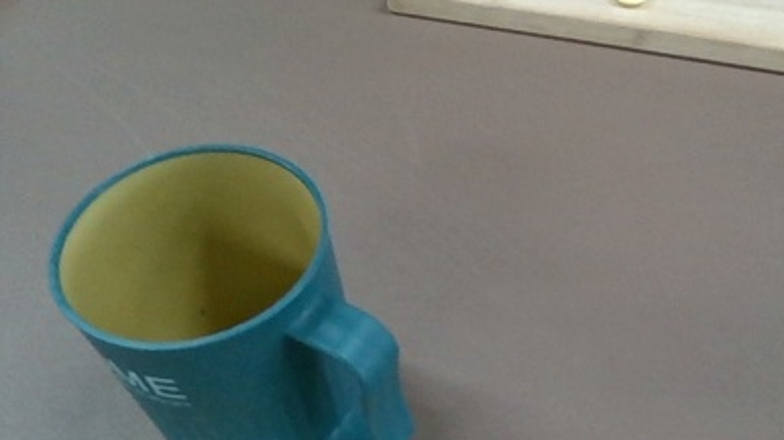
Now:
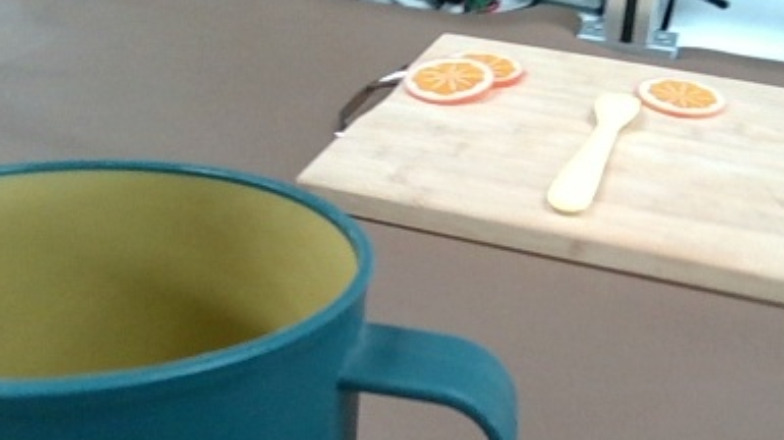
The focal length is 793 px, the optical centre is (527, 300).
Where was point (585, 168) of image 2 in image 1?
out of view
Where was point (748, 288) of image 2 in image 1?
out of view
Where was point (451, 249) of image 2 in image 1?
[528, 45]
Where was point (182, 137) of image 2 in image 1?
out of view
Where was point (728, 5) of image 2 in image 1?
out of view
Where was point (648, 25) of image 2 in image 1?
out of view
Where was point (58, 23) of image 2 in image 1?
out of view
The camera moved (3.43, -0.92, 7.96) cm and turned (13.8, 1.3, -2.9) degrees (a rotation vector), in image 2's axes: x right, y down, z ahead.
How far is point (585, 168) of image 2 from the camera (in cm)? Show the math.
In image 1: out of view, so can't triangulate
Estimated depth: about 43.7 cm
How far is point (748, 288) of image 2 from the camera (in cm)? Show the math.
In image 1: out of view, so can't triangulate
Estimated depth: about 38.7 cm
